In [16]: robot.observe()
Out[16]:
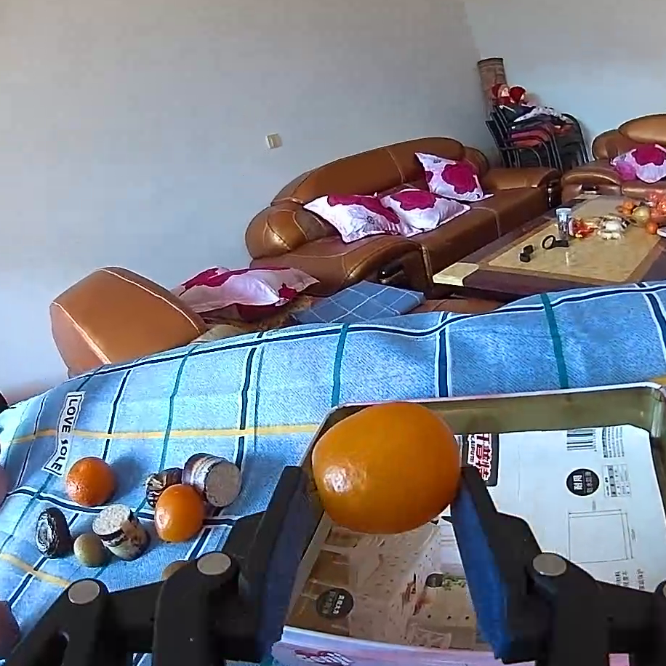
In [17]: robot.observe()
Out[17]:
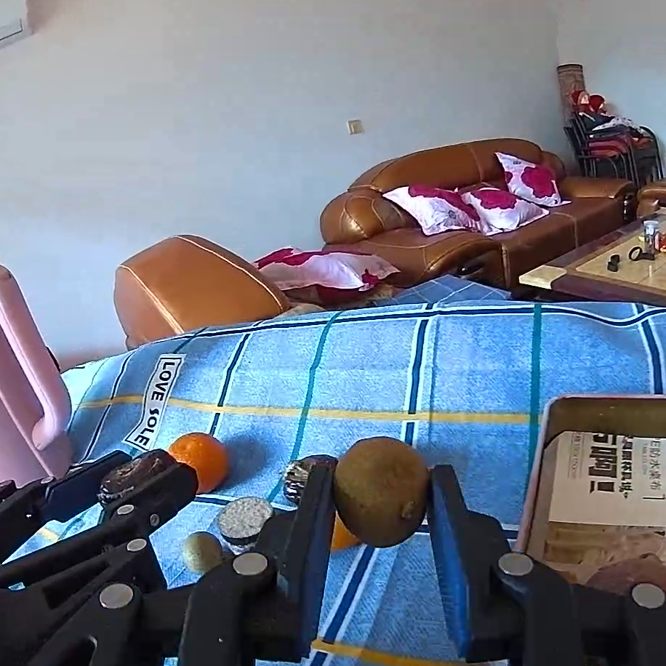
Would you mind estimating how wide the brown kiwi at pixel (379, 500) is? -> 23mm.
